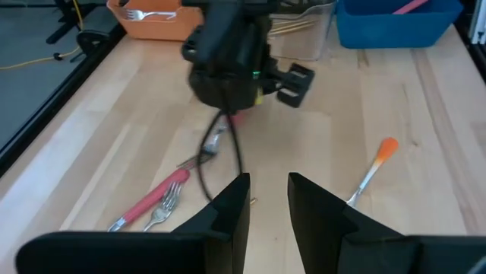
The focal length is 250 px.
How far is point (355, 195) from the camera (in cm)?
29.5
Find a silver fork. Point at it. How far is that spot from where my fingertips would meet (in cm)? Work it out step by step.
Where the fingertips would meet: pixel (267, 182), depth ≈ 11.0 cm
Silver fork: pixel (162, 211), depth ≈ 31.0 cm
Ahead = object depth - fingertip depth = 31.0 - 11.0 = 20.0 cm
Right of the fingertips ≈ -11.4 cm
Down from the fingertips ≈ 7.3 cm
Straight-line distance = √(ahead² + right² + down²) = √(20.0² + (-11.4)² + 7.3²) = 24.2 cm
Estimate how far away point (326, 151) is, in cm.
33.8
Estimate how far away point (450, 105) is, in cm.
36.4
